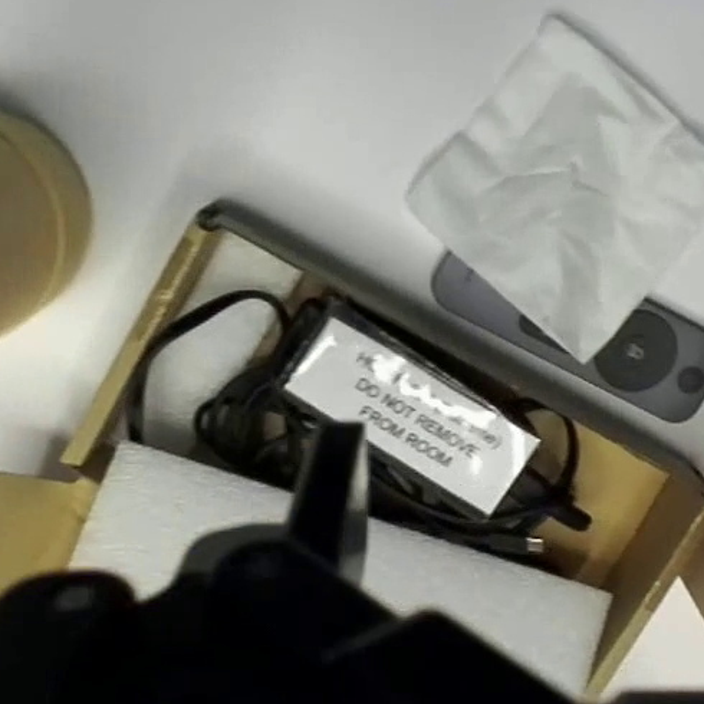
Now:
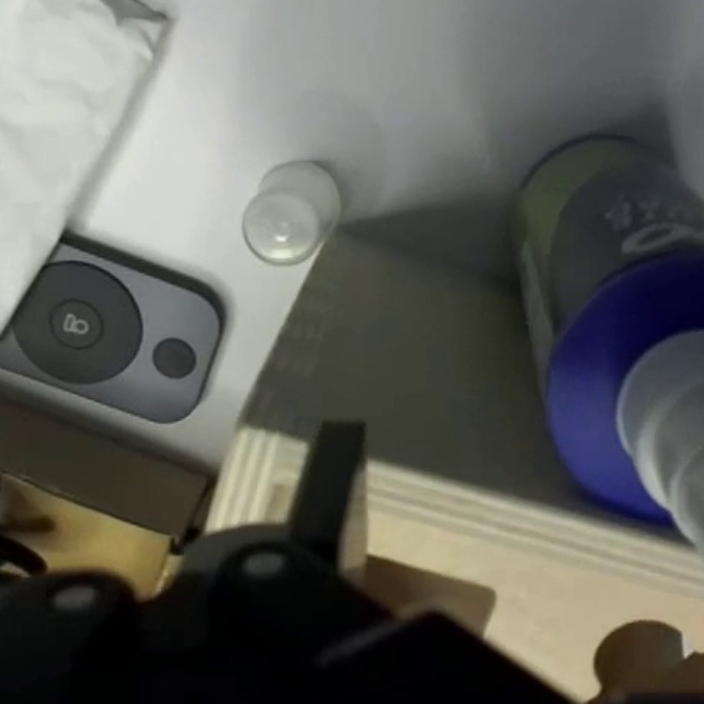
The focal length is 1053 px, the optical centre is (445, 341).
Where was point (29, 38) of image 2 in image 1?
[658, 170]
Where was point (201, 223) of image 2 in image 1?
out of view
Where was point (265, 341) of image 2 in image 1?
out of view
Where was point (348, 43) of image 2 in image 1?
out of view
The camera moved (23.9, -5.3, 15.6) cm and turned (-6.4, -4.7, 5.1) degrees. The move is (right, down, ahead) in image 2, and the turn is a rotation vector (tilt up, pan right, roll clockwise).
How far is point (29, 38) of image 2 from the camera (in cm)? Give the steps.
In image 1: (658, 170)
Lens distortion: small
Without the rotation = (658, 170) rotated by (6.4, 4.7, -5.1) degrees = (734, 19)
Shift in x = 734 - 29 = 705 px
Pixels from centre = 734 - 445 = 289 px
Depth = (focal length * move right - pixels from centre * move ahead) / shift = (1053 * 23.9 - 289 * 15.6) / 705 = (25166.7 - 4508.4) / 705 = 20658.3 / 705 = 29.3 cm
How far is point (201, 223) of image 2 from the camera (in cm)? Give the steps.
In image 1: out of view, so can't triangulate
Estimated depth: about 31.9 cm
